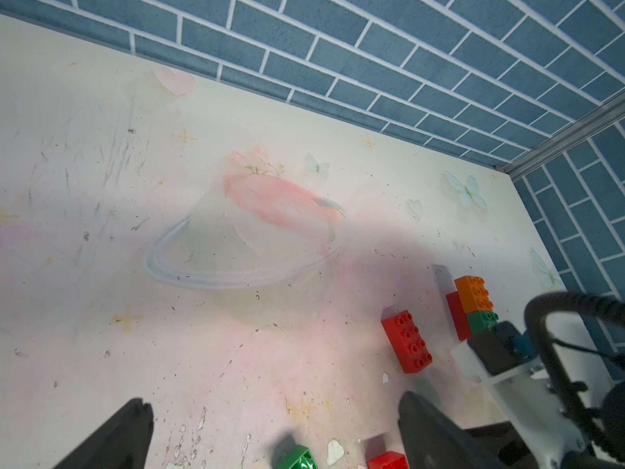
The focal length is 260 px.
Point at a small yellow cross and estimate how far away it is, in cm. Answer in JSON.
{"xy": [0, 217], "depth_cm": 22.7}
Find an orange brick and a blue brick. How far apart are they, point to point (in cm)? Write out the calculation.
Orange brick: pixel (474, 295), depth ≈ 36.5 cm
Blue brick: pixel (331, 56), depth ≈ 39.9 cm
Difference across the image ≈ 38.6 cm
Depth difference = 39.9 - 36.5 = 3.4 cm
Straight-line distance = √(difference across the image² + depth difference²) = √(38.6² + 3.4²) = 38.7 cm
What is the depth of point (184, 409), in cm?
22.4
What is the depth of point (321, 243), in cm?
34.6
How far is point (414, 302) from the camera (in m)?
0.369
